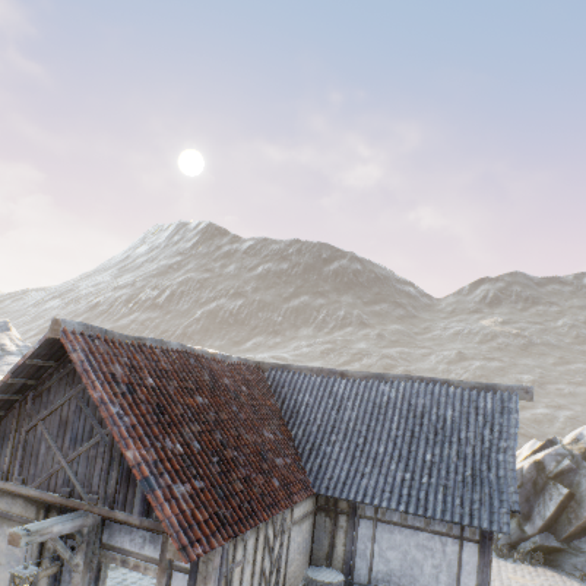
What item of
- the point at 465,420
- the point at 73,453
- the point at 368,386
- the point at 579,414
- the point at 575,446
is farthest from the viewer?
the point at 579,414

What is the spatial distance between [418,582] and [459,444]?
332 cm

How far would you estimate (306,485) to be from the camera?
1059cm

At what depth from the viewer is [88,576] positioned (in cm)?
723

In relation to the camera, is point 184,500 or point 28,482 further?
point 28,482

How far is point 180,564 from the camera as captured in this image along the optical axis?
689 cm

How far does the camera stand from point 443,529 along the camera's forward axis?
10.4 m

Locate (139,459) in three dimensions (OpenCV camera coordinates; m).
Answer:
(-2.22, 2.47, 6.57)

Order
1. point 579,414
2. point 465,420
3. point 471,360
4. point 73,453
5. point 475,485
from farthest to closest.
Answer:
1. point 471,360
2. point 579,414
3. point 465,420
4. point 475,485
5. point 73,453

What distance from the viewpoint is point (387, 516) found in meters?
10.9

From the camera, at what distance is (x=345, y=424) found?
12.2m

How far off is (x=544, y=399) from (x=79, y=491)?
224ft

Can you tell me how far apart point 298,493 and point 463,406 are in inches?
194

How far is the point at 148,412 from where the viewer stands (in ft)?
25.4

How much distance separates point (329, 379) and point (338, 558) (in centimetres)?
480

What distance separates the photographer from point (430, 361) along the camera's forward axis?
7915 cm

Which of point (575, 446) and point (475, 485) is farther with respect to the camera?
point (575, 446)

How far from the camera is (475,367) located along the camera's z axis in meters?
74.1

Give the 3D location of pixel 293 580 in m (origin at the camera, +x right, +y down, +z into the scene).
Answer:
(0.00, 6.63, 10.06)

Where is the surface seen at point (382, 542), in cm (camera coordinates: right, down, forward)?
(216, 613, 1078)

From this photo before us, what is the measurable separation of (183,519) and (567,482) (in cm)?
1757

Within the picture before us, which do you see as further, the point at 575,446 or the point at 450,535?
the point at 575,446

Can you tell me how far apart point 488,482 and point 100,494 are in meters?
8.09
